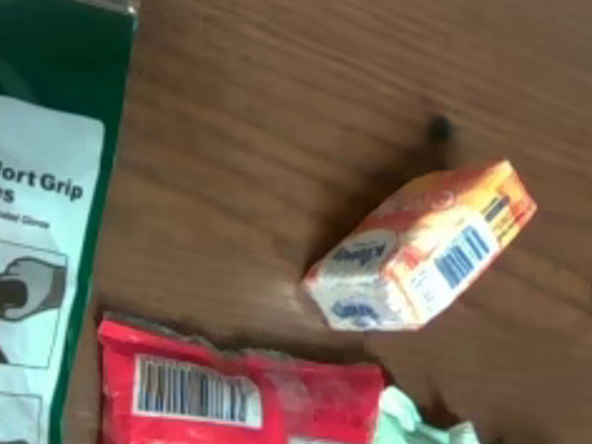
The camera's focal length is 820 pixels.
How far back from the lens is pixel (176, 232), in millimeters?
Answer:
It's roughly 297 mm from the lens.
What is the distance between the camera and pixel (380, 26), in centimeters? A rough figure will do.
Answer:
Looks like 36 cm.
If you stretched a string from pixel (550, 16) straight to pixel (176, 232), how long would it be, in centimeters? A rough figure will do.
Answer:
Roughly 22 cm.
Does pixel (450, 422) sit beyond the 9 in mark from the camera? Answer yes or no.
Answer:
yes
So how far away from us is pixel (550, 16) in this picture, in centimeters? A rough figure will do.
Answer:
Estimated at 42 cm.
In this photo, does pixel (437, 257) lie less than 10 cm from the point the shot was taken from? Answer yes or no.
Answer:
no
